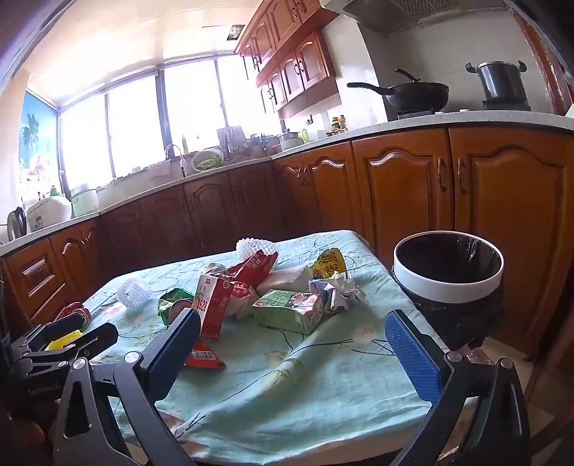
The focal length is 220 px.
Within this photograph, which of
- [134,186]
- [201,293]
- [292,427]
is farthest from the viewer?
[134,186]

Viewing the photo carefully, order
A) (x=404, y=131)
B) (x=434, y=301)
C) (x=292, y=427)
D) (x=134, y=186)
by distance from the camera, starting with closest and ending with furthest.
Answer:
(x=292, y=427) → (x=434, y=301) → (x=404, y=131) → (x=134, y=186)

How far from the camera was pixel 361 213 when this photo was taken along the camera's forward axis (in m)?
0.954

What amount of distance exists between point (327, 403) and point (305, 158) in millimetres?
1223

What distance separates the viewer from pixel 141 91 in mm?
1469

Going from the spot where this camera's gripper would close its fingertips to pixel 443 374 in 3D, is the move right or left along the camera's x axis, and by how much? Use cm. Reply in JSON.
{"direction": "right", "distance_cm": 5.2}

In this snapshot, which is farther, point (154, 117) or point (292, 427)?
point (154, 117)

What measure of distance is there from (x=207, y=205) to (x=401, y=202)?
49.41 inches

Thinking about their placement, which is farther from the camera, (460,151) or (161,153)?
(161,153)

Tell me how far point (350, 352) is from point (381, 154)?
0.739 meters

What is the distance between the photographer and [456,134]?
0.438m

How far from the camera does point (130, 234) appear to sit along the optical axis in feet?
4.131

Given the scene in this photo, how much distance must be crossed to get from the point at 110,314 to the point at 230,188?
129.6 centimetres

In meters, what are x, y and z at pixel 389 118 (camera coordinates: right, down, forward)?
(0.499, -0.652, 0.911)

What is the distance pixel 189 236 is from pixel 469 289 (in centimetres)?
158.5

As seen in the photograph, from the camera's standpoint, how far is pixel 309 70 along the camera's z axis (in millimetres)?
1170

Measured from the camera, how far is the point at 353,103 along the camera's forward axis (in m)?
1.055

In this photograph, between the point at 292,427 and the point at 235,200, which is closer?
the point at 292,427

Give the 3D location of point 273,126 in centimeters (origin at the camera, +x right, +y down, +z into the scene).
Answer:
(-19.3, -130.9, 216.6)

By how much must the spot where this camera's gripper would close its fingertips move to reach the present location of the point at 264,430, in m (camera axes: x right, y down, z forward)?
(-0.023, 0.116, 0.006)

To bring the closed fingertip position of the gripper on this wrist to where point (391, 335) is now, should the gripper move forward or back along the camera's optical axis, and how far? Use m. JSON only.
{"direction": "back", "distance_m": 0.031}

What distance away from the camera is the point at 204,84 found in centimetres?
174.9

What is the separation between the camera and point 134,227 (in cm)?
126.4

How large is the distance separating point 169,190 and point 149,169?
61.3 cm

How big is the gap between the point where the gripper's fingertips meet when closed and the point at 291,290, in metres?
0.170

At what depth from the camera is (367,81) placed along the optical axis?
0.894 m

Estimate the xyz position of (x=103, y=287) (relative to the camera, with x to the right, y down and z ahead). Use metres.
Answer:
(-0.610, 0.135, 0.515)
